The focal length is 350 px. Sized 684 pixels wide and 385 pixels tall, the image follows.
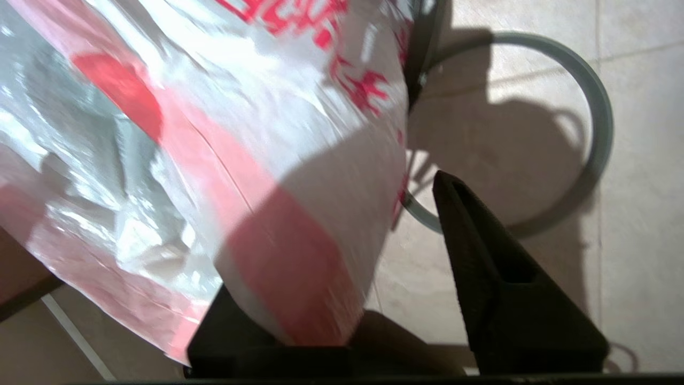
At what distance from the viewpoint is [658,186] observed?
38.9 cm

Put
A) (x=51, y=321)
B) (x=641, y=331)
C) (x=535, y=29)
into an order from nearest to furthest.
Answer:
(x=535, y=29), (x=641, y=331), (x=51, y=321)

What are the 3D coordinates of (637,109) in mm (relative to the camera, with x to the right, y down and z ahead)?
(319, -91, 366)

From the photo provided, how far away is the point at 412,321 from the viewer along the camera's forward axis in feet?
1.82

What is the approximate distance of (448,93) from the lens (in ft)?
1.35

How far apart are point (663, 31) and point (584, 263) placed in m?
0.28

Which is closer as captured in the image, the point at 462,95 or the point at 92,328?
the point at 462,95

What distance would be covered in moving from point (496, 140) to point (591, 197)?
13.4 cm

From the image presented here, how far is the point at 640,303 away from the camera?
448 mm

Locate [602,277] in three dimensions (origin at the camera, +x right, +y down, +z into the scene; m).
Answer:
(0.344, 0.110, 0.448)

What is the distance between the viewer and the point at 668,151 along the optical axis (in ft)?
1.22

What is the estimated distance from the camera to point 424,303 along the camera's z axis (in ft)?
1.76

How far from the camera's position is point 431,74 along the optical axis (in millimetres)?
408

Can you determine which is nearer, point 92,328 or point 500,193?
point 500,193

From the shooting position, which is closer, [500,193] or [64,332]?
[500,193]

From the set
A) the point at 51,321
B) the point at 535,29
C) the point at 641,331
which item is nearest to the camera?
the point at 535,29

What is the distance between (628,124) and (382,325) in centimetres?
43.6

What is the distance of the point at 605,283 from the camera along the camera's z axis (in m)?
0.45

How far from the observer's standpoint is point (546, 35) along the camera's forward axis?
36.2 centimetres

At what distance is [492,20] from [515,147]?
0.15 meters

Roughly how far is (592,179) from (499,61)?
7.10 inches

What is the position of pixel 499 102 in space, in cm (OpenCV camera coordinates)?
(18.4, -10.6, 40.0)

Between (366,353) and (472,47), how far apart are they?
1.658 feet
